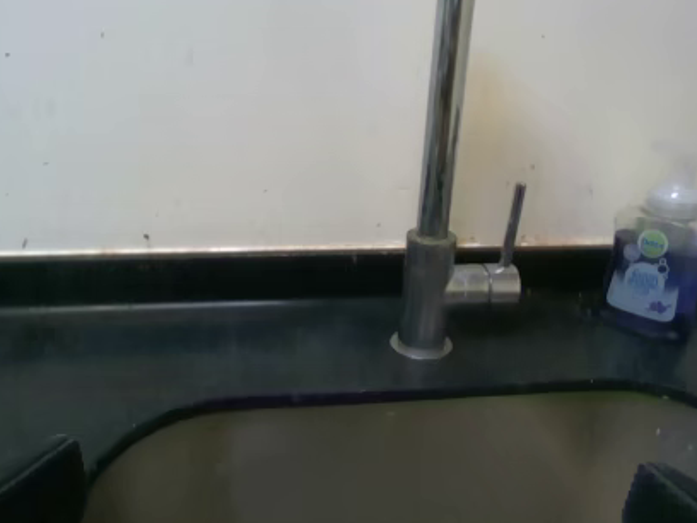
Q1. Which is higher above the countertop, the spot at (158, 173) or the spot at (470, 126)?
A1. the spot at (470, 126)

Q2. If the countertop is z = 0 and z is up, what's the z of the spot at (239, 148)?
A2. about 13 cm

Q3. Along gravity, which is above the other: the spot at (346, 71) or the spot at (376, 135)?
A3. the spot at (346, 71)

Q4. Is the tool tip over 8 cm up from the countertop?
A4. yep

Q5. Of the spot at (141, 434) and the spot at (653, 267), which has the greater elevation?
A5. the spot at (653, 267)

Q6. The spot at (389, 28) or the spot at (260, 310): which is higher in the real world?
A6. the spot at (389, 28)

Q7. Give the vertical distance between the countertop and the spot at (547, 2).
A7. about 25 cm

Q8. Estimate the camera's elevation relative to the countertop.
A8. about 25 cm

